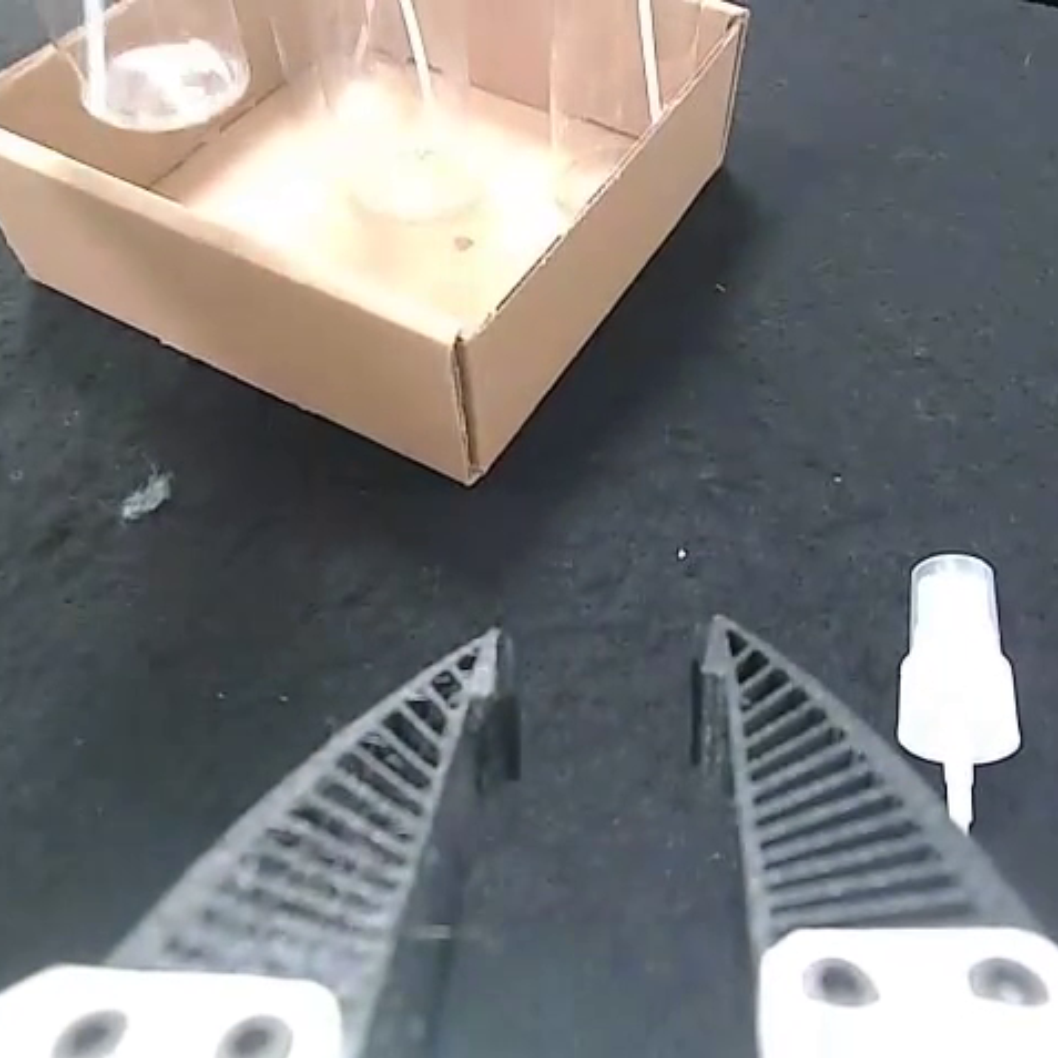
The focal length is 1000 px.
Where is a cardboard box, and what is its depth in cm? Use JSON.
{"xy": [258, 311], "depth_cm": 23.6}
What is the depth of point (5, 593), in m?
0.23
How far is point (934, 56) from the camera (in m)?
0.35
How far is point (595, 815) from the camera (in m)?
0.20
